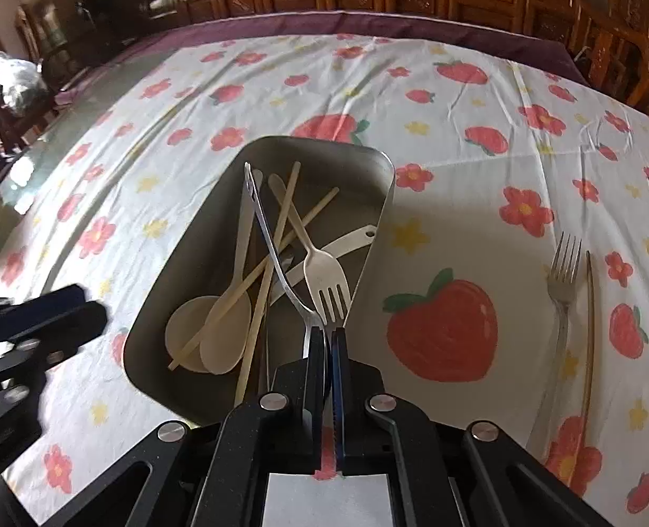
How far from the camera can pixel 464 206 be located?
25.7 cm

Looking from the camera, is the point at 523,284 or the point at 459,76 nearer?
the point at 523,284

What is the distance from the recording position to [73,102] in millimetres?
563

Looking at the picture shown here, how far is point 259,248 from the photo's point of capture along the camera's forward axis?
230 mm

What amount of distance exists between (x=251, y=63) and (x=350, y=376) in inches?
20.67

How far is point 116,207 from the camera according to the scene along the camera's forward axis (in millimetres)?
310

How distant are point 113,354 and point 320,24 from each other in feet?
3.350

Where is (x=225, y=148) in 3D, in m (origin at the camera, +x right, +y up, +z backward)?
(-0.109, 0.127, -0.332)

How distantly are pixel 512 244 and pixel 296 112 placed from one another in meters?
0.272

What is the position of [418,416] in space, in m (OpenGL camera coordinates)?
(0.023, -0.038, -0.072)

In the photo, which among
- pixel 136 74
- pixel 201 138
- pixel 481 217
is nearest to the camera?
pixel 481 217

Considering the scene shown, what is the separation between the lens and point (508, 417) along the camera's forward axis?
168 millimetres

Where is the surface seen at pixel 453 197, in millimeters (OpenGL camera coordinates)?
(112, 57, -262)

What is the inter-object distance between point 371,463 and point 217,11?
5.105 ft

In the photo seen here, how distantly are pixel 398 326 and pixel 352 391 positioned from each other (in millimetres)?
131

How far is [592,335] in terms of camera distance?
0.599ft

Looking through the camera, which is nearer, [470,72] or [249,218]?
[249,218]

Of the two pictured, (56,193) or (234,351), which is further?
(56,193)

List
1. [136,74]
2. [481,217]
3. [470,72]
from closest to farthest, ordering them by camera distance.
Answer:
[481,217] < [470,72] < [136,74]

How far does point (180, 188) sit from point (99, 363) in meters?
0.189

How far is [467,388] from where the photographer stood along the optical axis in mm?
183

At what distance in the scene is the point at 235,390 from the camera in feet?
0.632

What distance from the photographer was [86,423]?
0.618 ft
